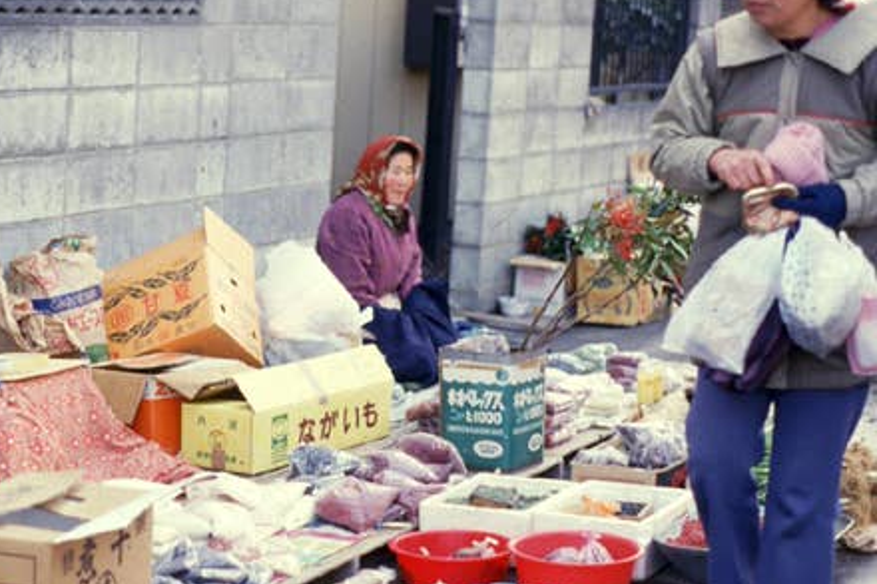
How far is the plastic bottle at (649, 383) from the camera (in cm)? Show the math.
Endpoints: (650, 360), (650, 405)
Actual size: about 20.1 cm
Size in pixels = 405 - 360 = 45 px
Focal length: about 2080 px
Depth = focal length * actual size / size in pixels = 2080 * 20.1 / 45 = 929.1 cm
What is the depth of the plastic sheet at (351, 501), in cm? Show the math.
Endpoints: (314, 505), (393, 504)
Actual size: about 27.3 cm
Size in pixels = sqrt((393 - 314)^2 + (505 - 504)^2) = 79 px
Depth = focal length * actual size / size in pixels = 2080 * 27.3 / 79 = 718.8 cm
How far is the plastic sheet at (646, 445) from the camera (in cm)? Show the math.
Endpoints: (619, 444), (686, 444)
Actual size: about 26.0 cm
Size in pixels = 686 - 619 = 67 px
Depth = focal length * actual size / size in pixels = 2080 * 26.0 / 67 = 807.2 cm
